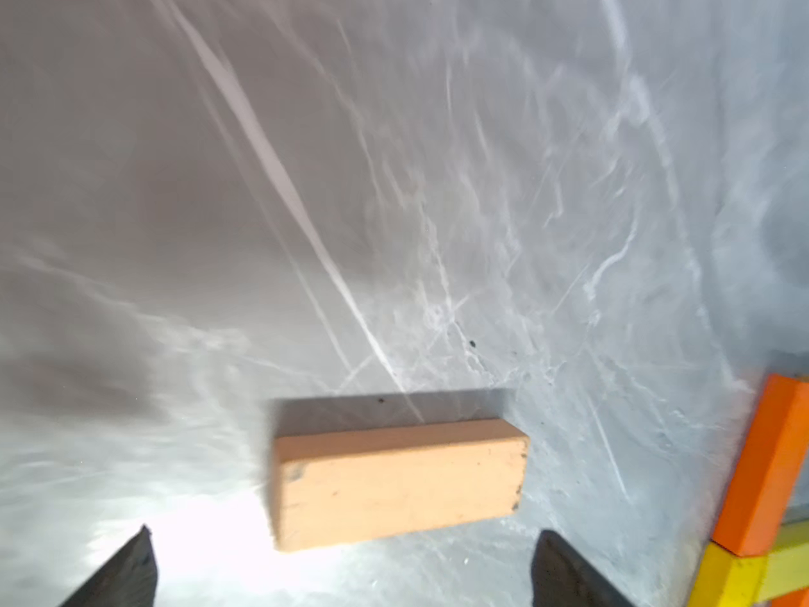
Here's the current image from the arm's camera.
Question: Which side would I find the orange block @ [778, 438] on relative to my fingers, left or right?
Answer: Right.

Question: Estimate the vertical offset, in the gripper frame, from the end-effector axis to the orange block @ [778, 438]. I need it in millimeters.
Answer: 61 millimeters down.

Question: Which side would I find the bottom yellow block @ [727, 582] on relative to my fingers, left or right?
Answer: Right.

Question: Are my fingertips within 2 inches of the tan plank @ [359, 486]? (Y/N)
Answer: Y.

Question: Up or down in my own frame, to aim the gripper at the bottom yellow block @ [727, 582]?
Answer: Down.

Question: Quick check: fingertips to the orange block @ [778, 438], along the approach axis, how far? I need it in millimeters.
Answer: ~102 millimeters.

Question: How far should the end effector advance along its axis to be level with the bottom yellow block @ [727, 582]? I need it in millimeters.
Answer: ~78 millimeters.

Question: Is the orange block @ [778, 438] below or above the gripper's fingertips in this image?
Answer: Above.

